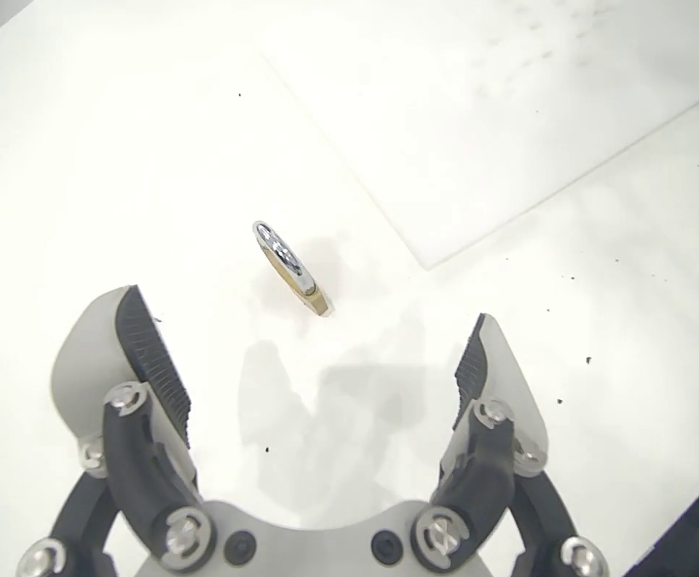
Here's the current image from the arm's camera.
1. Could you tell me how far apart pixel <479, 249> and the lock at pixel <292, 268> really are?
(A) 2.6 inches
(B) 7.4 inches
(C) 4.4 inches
C
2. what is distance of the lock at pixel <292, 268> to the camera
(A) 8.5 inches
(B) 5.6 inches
B
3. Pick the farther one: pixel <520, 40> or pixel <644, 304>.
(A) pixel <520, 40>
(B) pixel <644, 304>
A
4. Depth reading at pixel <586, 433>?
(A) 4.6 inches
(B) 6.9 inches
B
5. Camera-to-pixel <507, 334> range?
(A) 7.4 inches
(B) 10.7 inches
A
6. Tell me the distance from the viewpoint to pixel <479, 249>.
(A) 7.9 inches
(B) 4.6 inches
A
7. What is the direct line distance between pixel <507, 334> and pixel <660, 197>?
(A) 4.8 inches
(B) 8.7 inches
A
